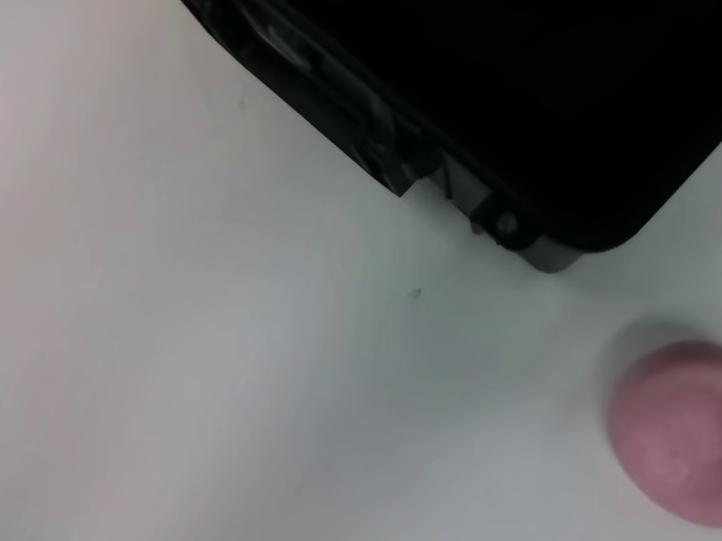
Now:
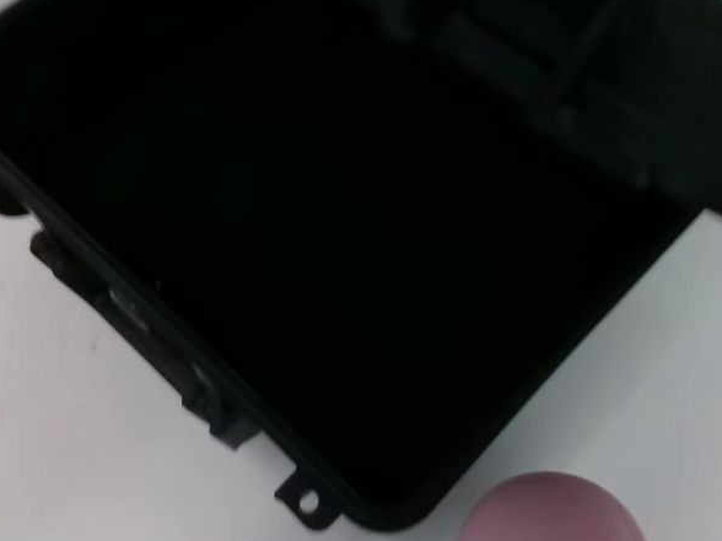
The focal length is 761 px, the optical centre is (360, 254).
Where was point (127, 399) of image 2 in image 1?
[283, 153]
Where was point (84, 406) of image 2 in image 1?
[242, 161]
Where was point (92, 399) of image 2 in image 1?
[250, 154]
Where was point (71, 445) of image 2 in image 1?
[235, 200]
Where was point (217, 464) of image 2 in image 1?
[380, 214]
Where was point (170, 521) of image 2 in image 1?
[338, 269]
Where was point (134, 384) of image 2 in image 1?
[289, 138]
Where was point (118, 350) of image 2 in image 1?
[269, 104]
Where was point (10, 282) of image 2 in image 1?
[152, 38]
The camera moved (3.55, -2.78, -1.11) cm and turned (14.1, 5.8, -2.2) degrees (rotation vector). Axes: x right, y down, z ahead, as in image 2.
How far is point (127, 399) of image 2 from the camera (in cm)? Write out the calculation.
Same point in image 1: (283, 153)
Lens distortion: small
Corrected for the turn = (283, 153) rotated by (-14.1, -5.8, 2.2) degrees = (204, 337)
Shift in x = 204 - 127 = 77 px
Pixels from centre = 204 - 360 = -156 px
Depth = (focal length * move right - pixels from centre * move ahead) / shift = (761 * 3.55 - (-156) * (-1.11)) / 77 = (2701.55 - 173.16) / 77 = 2528.39 / 77 = 32.8 cm
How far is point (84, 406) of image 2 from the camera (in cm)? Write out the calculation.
Same point in image 1: (242, 161)
Lens distortion: small
Corrected for the turn = (242, 161) rotated by (-14.1, -5.8, 2.2) degrees = (161, 343)
Shift in x = 161 - 84 = 77 px
Pixels from centre = 161 - 360 = -199 px
Depth = (focal length * move right - pixels from centre * move ahead) / shift = (761 * 3.55 - (-199) * (-1.11)) / 77 = (2701.55 - 220.89) / 77 = 2480.66 / 77 = 32.2 cm
